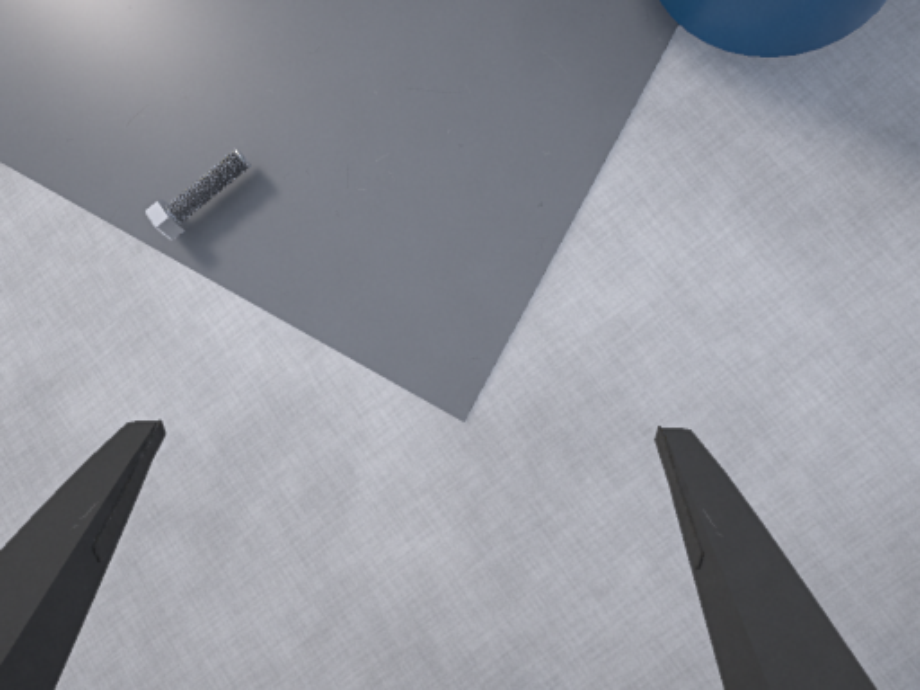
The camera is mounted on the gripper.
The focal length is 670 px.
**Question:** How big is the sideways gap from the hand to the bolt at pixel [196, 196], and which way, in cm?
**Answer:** left 7.8

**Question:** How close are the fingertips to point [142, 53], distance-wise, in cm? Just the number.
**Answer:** 19.0

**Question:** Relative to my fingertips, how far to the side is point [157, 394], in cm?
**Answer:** left 9.4

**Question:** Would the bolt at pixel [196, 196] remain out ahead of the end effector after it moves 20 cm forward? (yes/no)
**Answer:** No.

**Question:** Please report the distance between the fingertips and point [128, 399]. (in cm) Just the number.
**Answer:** 13.4

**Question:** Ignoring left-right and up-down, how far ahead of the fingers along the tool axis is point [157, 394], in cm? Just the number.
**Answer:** 6.7

